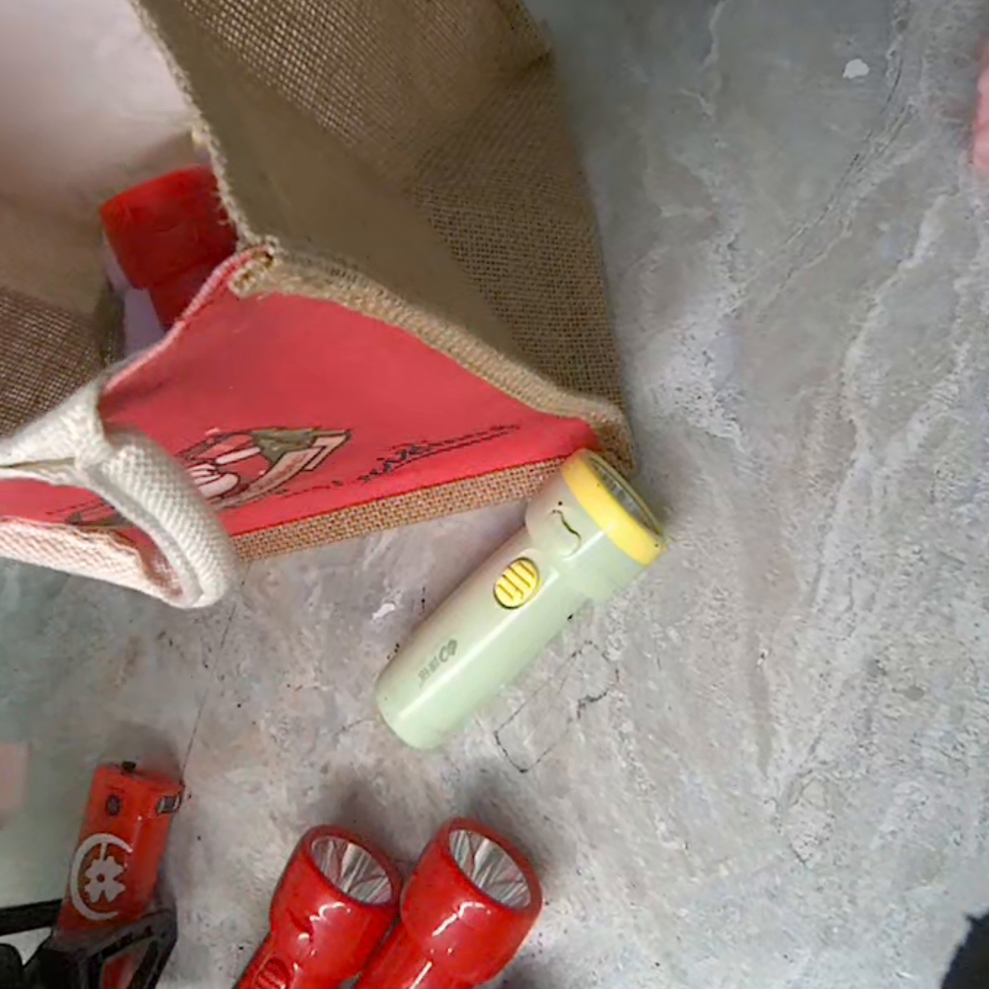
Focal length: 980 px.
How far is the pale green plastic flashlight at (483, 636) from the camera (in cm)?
35.4
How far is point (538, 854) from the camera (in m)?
0.373
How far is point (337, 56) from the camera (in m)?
0.288
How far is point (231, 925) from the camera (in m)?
0.420
